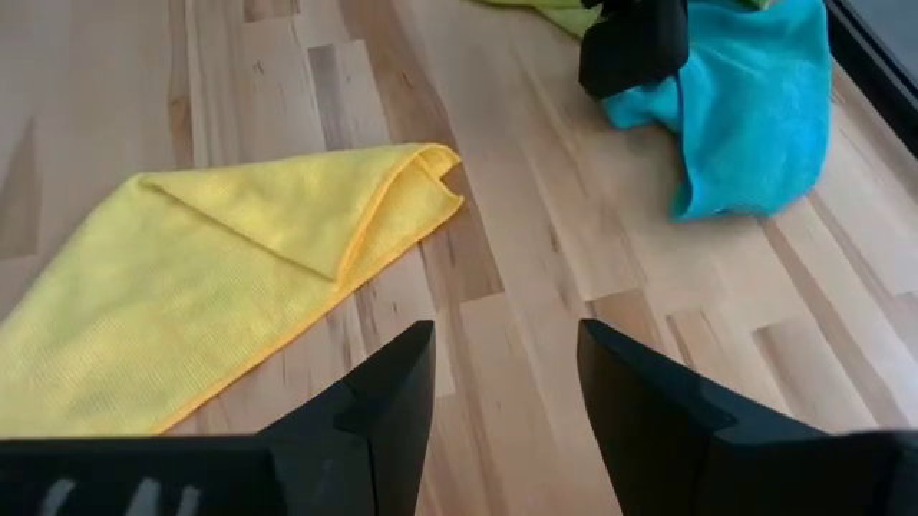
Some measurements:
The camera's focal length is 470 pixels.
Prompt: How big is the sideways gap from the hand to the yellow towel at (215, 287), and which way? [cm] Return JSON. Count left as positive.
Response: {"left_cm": 15.9}

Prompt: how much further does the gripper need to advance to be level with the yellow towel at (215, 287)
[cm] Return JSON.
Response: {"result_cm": 15.4}

